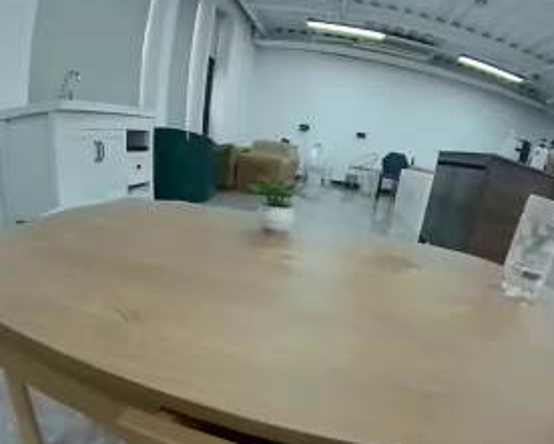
[request] distance the white cabinet at 83,159 and the small potted plant at 278,205
Answer in m. Answer in a sentence.
[reply] My estimate is 1.62 m.
[request] If I drew a straight line from point 430,111 to point 370,191, how long would it be in m? Answer in a sentence.
[reply] I get 1.77 m.
[request] how far away is point 141,135 from the camera in this shot
Answer in m. Tell me briefly.
[reply] 2.26 m.
[request] depth from camera for the small potted plant at 278,205
Answer in m. Tell me briefly.
[reply] 0.51 m.
[request] Need depth of the white cabinet at 83,159 from the camera. Answer in m. Tell me briefly.
[reply] Looks like 1.66 m.
